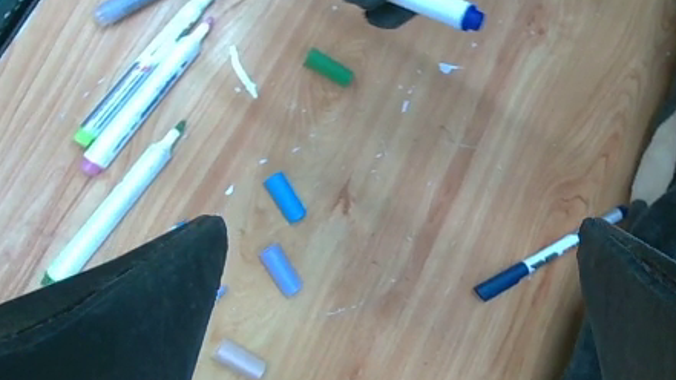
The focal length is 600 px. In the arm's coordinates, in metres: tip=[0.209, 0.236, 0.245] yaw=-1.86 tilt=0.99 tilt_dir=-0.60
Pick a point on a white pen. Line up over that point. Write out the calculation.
White pen: at (186, 49)
Going straight down, the gripper lands at: (249, 206)
Error right in the picture ≈ -0.038 m
Error up in the picture ≈ 0.091 m
Picture right, in the arm's axes = (cos(yaw), sin(yaw)) = (cos(-1.86), sin(-1.86)) = (-0.285, -0.958)
Picture up, in the arm's axes = (-sin(yaw), cos(yaw)) = (0.958, -0.285)
Move = error right · picture right + error up · picture up = -0.038 · (-0.285, -0.958) + 0.091 · (0.958, -0.285) = (0.098, 0.010) m
Target = tip + move = (0.209, 0.236) + (0.098, 0.010) = (0.307, 0.246) m
Length of the move = √(0.098² + 0.010²) = 0.099 m
Already lined up (within 0.02 m)? 0.099 ≥ 0.02, so no
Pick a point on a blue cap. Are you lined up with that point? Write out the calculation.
Blue cap: at (278, 184)
Going straight down, the gripper lands at: (249, 206)
Error right in the picture ≈ 0.016 m
Error up in the picture ≈ 0.014 m
Picture right, in the arm's axes = (cos(yaw), sin(yaw)) = (cos(-1.86), sin(-1.86)) = (-0.285, -0.958)
Picture up, in the arm's axes = (-sin(yaw), cos(yaw)) = (0.958, -0.285)
Move = error right · picture right + error up · picture up = 0.016 · (-0.285, -0.958) + 0.014 · (0.958, -0.285) = (0.009, -0.019) m
Target = tip + move = (0.209, 0.236) + (0.009, -0.019) = (0.218, 0.217) m
Length of the move = √(0.009² + (-0.019)²) = 0.021 m
Lined up (within 0.02 m)? 0.021 ≥ 0.02, so no
